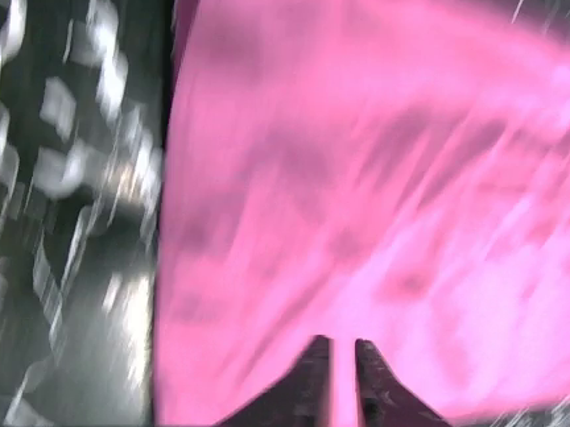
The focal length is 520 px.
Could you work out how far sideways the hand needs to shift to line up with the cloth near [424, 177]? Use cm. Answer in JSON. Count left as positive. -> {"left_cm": -3.8}
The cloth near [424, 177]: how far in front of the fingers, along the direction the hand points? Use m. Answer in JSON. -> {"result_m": 0.131}
